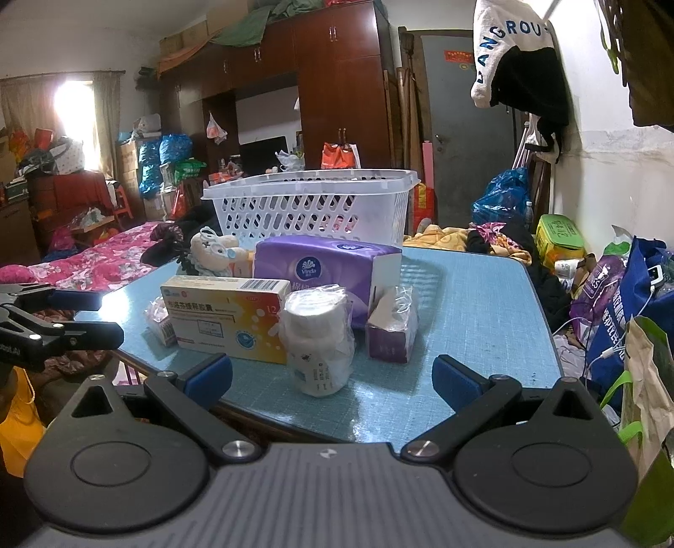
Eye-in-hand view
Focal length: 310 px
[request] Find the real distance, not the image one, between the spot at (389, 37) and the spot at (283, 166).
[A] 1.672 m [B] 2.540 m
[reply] [A]
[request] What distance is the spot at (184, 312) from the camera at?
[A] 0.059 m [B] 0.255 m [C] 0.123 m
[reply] [B]
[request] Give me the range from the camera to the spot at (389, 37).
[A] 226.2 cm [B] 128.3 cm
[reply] [A]
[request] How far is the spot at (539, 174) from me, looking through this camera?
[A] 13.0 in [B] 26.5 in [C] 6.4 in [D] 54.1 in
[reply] [D]
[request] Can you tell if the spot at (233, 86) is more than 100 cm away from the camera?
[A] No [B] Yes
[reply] [B]
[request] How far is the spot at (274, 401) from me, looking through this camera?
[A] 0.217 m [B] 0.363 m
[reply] [A]
